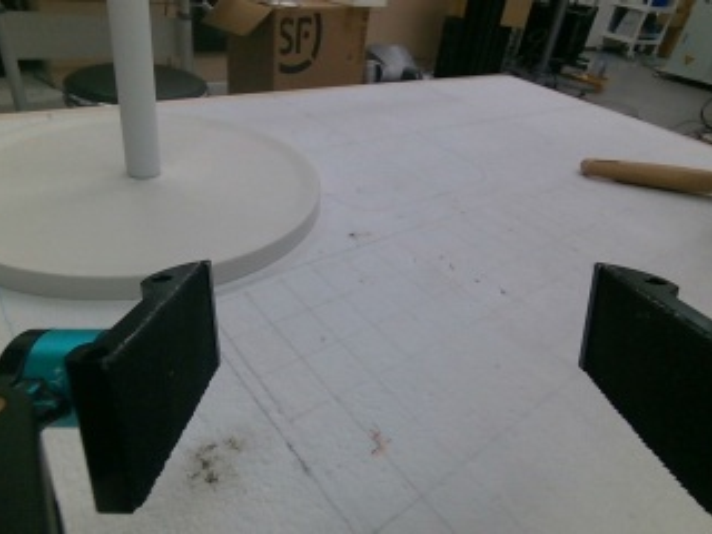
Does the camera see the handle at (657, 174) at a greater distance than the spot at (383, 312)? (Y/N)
Y

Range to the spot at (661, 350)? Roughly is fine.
I'd say 8cm.

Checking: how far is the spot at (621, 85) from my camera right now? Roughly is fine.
About 367cm from the camera.

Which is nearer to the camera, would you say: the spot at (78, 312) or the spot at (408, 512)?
Closer: the spot at (408, 512)

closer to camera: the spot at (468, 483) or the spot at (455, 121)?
Going with the spot at (468, 483).

